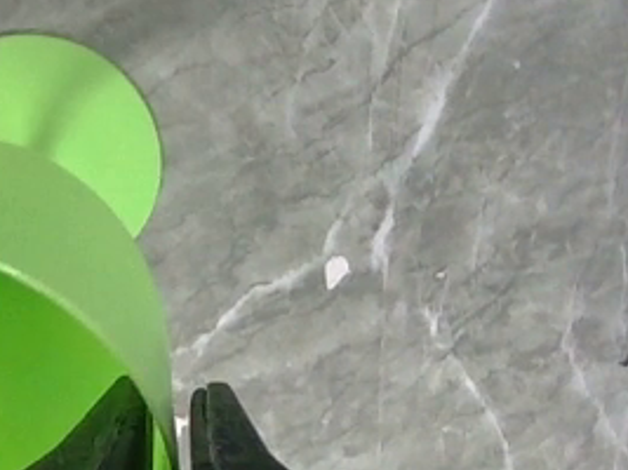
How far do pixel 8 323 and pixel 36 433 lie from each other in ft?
0.083

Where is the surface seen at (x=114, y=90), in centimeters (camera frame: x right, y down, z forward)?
(-5.7, -4.1, 26.2)

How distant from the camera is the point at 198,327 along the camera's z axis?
0.294 m

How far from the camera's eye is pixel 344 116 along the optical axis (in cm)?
27.7

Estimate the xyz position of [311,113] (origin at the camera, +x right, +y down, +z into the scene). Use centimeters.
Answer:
(-0.1, -3.5, 27.5)

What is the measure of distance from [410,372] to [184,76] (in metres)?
0.123

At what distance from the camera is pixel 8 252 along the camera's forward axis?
114 millimetres

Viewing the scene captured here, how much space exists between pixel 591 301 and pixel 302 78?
0.122 m

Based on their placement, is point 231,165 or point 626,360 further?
point 626,360

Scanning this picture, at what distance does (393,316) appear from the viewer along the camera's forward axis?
302 mm

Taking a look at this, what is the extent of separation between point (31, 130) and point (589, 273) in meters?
0.180

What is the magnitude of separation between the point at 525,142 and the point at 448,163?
0.078 ft

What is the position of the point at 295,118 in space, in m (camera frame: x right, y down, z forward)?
(-0.006, -0.034, 0.275)

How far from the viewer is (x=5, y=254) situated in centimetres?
11.2

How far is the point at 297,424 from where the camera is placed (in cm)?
31.2

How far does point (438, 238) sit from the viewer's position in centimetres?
29.5

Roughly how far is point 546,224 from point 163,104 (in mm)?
125

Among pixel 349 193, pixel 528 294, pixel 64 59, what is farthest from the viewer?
pixel 528 294

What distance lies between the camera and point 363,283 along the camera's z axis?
0.297 metres

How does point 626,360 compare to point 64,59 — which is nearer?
point 64,59

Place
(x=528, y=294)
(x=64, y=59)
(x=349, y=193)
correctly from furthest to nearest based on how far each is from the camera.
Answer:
(x=528, y=294), (x=349, y=193), (x=64, y=59)

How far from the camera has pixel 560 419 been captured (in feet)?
1.069

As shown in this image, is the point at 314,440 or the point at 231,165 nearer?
the point at 231,165
